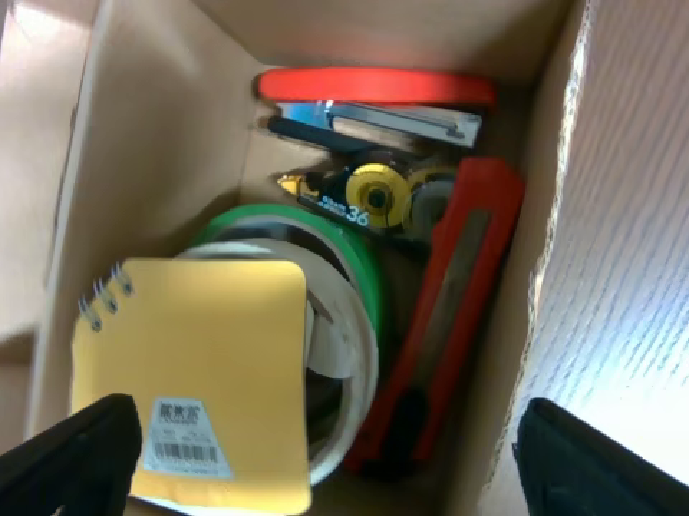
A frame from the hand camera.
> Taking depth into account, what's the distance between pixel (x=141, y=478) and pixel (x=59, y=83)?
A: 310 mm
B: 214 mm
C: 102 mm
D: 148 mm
B
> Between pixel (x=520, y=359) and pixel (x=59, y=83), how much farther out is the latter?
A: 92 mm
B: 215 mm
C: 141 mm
C
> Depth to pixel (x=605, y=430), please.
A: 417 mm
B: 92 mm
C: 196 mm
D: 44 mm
C
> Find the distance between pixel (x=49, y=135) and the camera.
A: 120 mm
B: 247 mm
B
